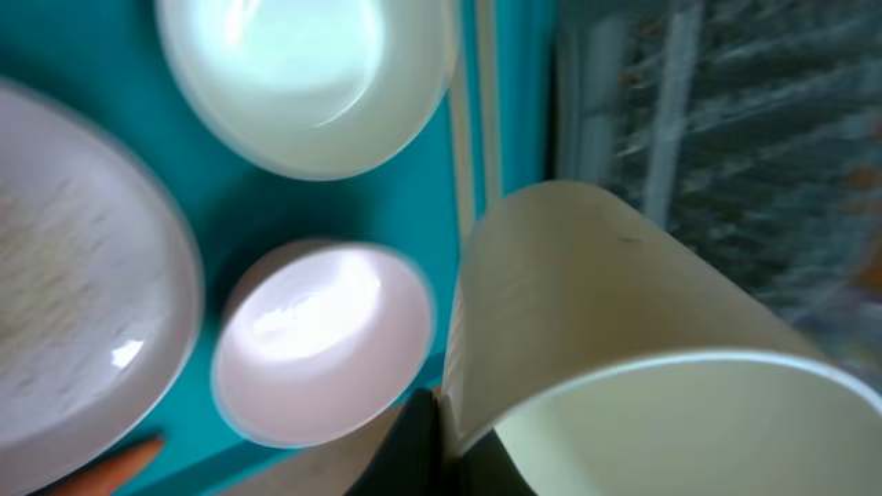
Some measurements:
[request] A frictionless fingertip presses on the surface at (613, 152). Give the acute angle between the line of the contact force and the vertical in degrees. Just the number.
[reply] 84
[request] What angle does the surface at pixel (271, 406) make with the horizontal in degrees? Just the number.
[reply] 68
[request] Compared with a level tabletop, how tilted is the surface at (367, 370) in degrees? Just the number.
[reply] 63
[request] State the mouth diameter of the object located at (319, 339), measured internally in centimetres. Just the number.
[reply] 11.0
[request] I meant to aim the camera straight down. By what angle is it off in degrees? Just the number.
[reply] 40
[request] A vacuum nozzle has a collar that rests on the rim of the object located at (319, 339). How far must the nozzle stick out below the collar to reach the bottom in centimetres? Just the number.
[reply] 4.5
